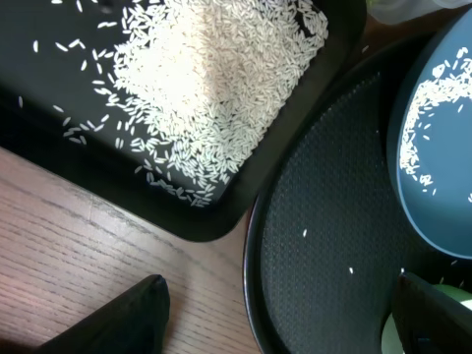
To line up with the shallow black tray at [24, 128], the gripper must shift left.
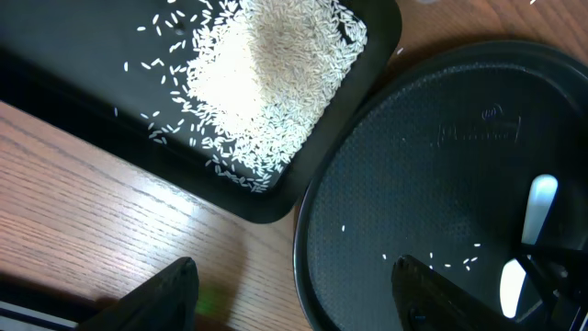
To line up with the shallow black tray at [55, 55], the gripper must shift left.
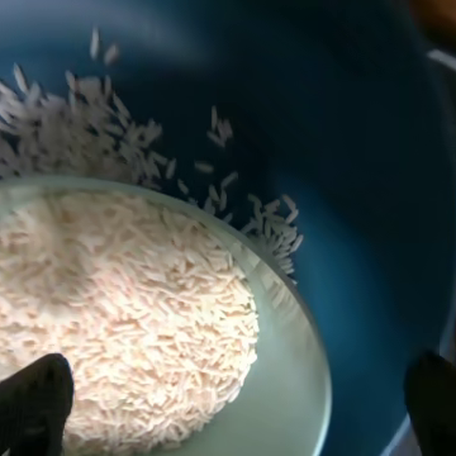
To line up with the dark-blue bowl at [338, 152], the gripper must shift right.
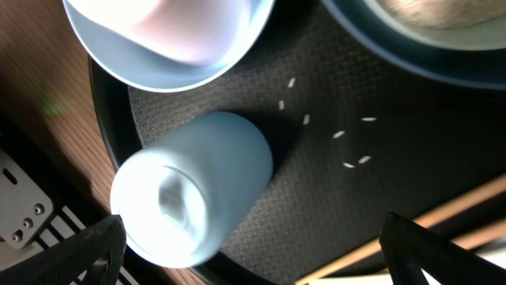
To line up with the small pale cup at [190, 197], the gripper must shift left.
